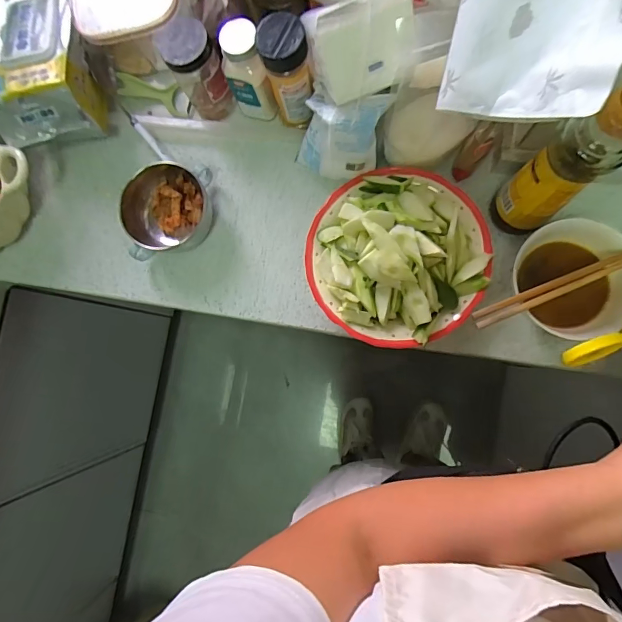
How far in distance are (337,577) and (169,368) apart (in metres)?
1.223

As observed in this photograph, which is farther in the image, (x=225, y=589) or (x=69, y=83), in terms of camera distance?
(x=69, y=83)

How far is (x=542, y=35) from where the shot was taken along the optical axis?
0.287 metres

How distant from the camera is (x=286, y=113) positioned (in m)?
0.522

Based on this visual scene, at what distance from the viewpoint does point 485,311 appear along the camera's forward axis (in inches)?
17.09

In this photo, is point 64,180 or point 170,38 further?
point 64,180

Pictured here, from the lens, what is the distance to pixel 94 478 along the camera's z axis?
1014 millimetres

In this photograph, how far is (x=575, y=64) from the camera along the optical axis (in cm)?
26.2

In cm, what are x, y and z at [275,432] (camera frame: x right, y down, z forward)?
(-11.4, 38.8, 131.7)

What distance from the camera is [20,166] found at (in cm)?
50.9

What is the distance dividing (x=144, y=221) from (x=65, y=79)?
17.8 centimetres

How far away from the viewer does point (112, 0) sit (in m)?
0.497

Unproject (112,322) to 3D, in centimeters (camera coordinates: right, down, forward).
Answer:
(-49.7, 3.0, 102.9)

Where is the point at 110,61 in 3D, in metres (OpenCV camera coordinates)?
(-0.271, -0.338, 0.558)

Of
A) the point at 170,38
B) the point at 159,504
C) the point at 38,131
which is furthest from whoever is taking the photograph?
the point at 159,504

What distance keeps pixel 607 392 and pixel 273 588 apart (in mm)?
680

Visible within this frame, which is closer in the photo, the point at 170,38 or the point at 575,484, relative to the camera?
the point at 575,484

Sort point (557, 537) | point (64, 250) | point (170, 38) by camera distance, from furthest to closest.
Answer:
point (64, 250) → point (170, 38) → point (557, 537)

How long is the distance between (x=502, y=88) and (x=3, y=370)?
802 millimetres

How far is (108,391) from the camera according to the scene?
105.4 centimetres

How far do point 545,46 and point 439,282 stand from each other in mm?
232

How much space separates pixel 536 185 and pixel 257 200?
326mm

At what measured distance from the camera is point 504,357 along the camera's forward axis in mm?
496
